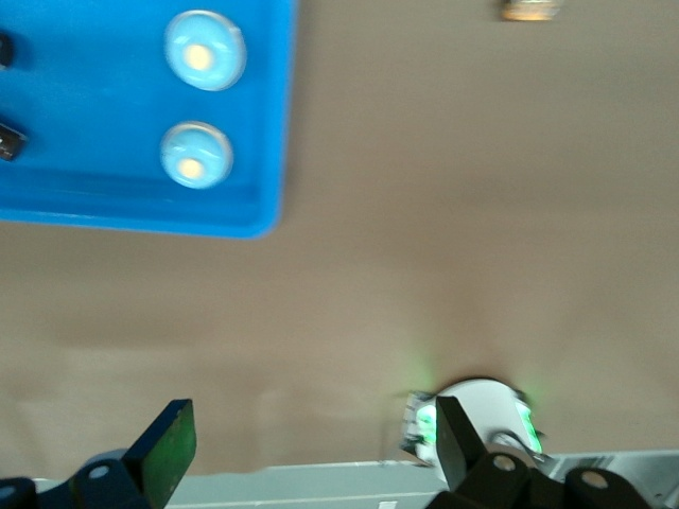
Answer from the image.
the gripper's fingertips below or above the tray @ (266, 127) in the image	below
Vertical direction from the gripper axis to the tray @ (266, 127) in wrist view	up
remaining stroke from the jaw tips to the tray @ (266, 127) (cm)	26.6
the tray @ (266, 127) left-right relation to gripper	left
